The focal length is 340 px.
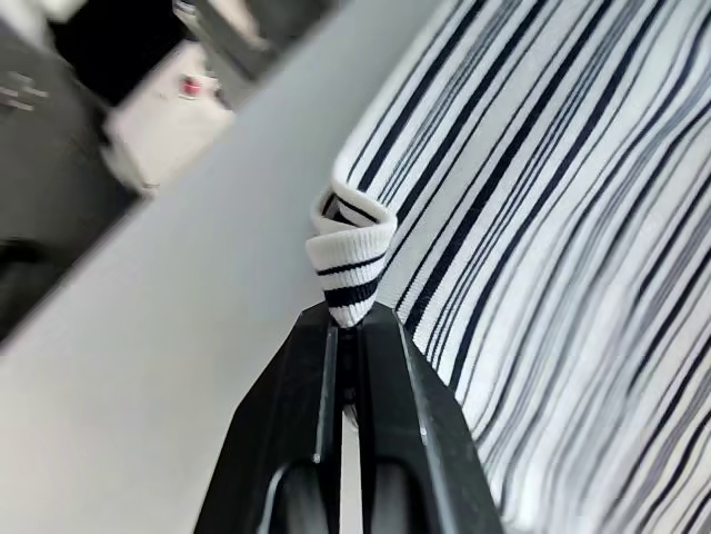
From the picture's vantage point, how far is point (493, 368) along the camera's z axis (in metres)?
0.119

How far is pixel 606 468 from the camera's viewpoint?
12.7 cm

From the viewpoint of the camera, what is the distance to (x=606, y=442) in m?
0.127

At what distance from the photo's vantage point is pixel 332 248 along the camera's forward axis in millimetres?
73

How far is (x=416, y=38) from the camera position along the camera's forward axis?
0.118m

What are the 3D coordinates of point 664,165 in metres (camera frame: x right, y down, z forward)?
(0.116, -0.046, 0.125)

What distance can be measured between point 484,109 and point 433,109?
0.019 m

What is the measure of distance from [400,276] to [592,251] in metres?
0.073

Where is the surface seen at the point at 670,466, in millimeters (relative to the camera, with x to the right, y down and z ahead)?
(121, 68, 126)

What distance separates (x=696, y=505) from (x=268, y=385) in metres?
0.170

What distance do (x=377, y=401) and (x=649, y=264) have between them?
0.128 m

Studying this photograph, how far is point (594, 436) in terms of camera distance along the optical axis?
127 mm

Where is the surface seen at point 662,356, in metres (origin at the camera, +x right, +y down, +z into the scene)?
(0.117, 0.026, 0.127)

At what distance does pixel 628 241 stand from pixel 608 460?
82mm

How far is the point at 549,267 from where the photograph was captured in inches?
4.78

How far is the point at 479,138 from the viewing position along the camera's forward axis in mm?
121

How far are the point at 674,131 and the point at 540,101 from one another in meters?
0.054

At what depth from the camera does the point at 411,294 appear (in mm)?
114
